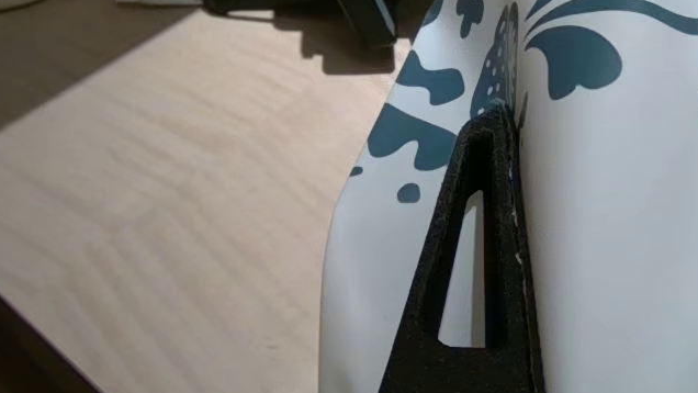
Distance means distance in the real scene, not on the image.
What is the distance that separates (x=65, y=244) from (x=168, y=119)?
0.225 feet

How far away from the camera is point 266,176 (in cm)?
30.6

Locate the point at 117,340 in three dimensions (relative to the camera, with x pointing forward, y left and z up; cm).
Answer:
(26.6, 7.9, -5.0)

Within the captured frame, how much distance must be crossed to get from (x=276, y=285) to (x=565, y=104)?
0.200 m

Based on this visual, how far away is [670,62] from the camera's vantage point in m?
0.087

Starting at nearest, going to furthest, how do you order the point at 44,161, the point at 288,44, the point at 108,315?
the point at 108,315 → the point at 44,161 → the point at 288,44

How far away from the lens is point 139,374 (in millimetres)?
259

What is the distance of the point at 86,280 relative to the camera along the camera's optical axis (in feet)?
0.919

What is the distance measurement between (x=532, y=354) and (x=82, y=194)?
0.849 ft

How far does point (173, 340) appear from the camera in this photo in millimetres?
266

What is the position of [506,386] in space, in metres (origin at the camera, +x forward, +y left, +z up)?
(0.072, -0.016, -0.019)

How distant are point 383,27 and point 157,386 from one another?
0.176 meters

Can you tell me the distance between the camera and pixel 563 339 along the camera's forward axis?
0.244 ft

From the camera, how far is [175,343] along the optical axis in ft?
0.870

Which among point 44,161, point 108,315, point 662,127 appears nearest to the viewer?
point 662,127

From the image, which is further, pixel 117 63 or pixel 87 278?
pixel 117 63

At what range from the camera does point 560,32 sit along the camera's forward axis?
0.316ft

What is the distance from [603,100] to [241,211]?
0.732ft

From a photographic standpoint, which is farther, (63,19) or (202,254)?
(63,19)

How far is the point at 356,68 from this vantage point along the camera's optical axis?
341 mm

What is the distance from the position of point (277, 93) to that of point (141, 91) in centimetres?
6.0

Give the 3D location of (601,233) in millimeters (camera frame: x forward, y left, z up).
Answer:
(79, -29, -4)

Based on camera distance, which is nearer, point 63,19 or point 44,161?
point 44,161
